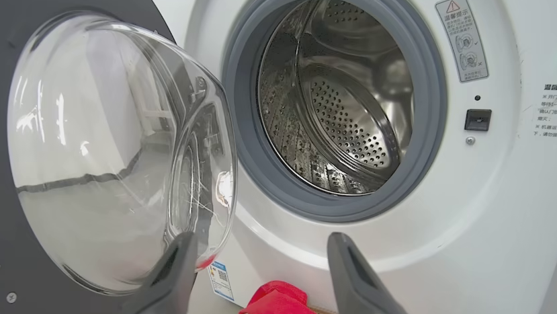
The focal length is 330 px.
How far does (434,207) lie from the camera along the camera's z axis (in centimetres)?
42.2

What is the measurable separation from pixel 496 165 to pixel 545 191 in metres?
0.051

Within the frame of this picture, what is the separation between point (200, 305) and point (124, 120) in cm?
62.1

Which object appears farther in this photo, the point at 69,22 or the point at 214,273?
the point at 214,273

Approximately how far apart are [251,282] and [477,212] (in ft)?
1.468

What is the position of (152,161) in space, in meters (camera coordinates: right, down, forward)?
(-0.134, 0.005, 0.345)

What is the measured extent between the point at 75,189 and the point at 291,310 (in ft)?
1.247

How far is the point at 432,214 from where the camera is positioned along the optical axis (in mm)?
425

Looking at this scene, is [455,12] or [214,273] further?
[214,273]

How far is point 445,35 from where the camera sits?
368 millimetres

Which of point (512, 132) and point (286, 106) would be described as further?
point (286, 106)

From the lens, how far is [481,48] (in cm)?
35.3

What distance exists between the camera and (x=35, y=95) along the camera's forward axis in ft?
0.804

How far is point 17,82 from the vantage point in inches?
9.26

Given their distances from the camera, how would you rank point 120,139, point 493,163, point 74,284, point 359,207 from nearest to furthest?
point 74,284 → point 120,139 → point 493,163 → point 359,207

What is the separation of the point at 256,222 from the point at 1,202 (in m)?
0.444

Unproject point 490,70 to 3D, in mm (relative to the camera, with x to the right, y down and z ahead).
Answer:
(205, -83, 353)

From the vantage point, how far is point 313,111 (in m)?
0.898

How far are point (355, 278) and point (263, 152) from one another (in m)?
0.533

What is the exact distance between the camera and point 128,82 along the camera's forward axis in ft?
1.082

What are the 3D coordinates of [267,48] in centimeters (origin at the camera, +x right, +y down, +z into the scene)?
(-2.1, -17.7, 58.8)

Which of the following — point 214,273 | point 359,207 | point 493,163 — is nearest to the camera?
point 493,163

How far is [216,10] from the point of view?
524 mm
